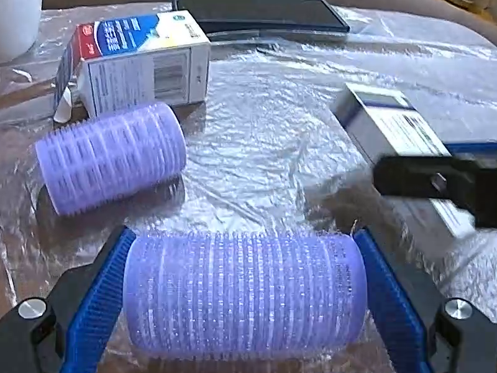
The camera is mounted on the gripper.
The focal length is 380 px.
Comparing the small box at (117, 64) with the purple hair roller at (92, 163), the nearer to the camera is the purple hair roller.
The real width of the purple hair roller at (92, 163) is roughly 0.039 metres.
